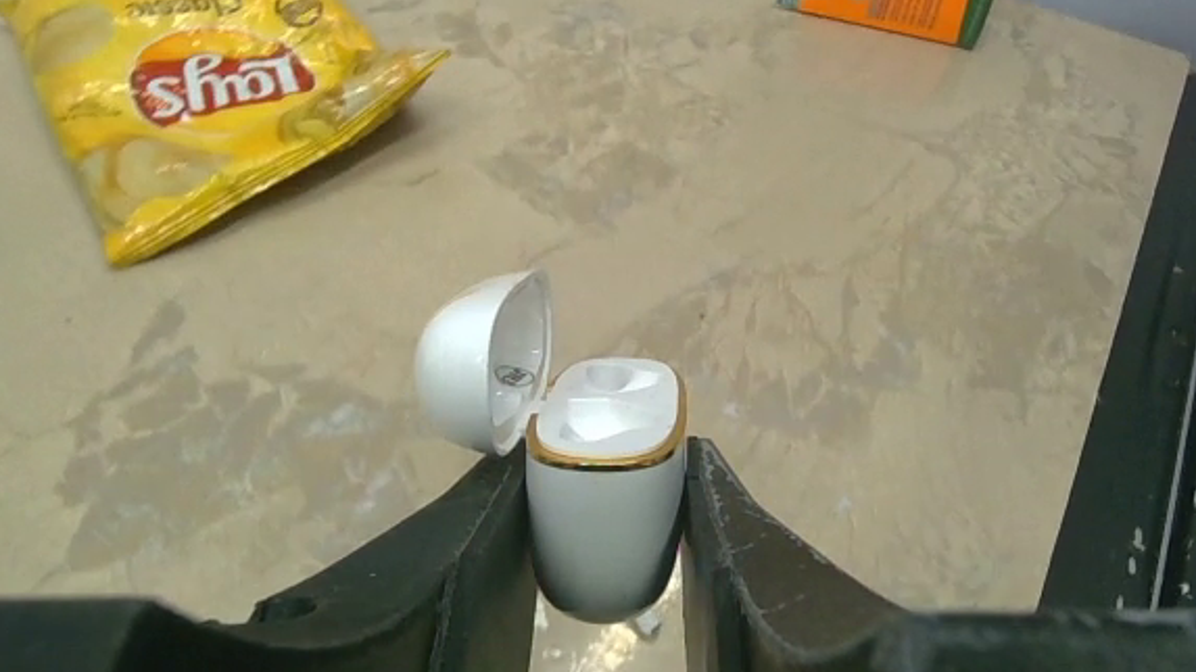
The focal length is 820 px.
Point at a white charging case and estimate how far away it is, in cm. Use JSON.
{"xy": [604, 430], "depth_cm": 11.4}
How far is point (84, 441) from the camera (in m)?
0.279
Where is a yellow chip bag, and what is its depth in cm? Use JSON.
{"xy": [199, 65], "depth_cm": 40.6}
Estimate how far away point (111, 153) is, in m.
0.349
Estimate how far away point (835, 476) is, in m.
0.295
